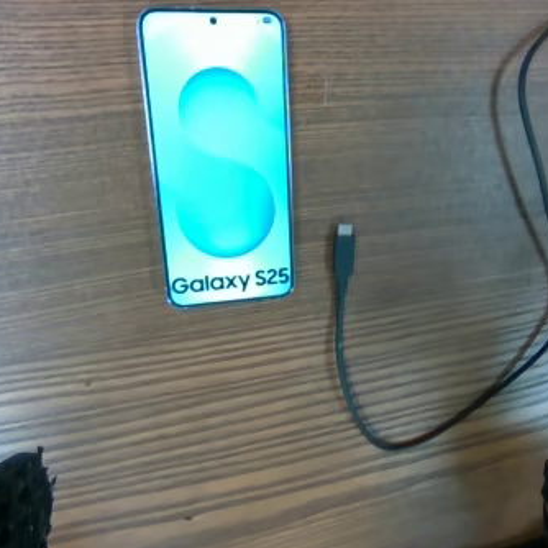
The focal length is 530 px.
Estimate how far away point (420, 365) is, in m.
0.349
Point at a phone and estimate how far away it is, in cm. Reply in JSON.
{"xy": [214, 56], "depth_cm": 25.4}
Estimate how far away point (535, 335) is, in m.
0.370
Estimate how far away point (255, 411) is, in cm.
32.4
